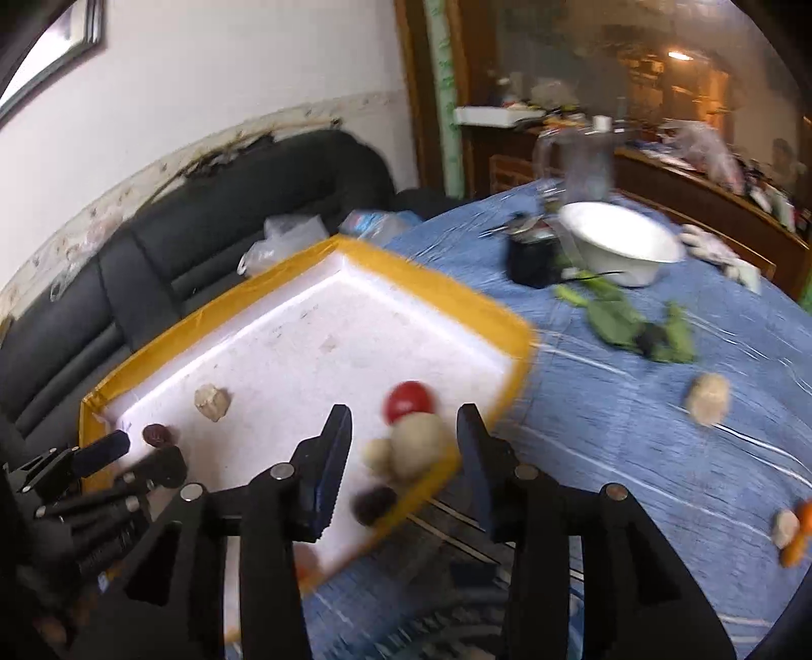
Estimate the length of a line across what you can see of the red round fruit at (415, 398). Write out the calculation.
True span ≈ 3.1 cm
Endpoints: (383, 407), (433, 394)
Span in the image = √((433 - 383)² + (407 - 394)²) = 52 px
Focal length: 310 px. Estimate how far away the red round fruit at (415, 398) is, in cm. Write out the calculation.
Depth = focal length · true span / span in the image = 310 · 3.1 / 52 = 18.5 cm
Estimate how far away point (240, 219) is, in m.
0.791
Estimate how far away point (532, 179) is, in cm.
82.7
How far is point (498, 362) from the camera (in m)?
0.220
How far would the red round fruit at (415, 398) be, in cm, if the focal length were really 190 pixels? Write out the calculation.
Depth = focal length · true span / span in the image = 190 · 3.1 / 52 = 11.3 cm
